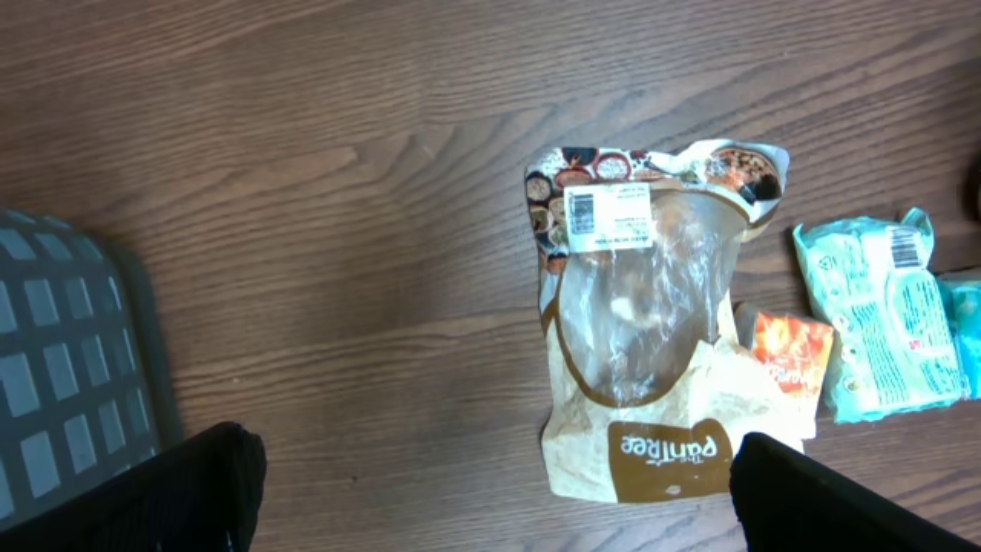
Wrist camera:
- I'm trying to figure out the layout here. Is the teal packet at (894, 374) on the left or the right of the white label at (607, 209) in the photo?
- Right
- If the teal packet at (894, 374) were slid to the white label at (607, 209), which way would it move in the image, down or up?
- Up
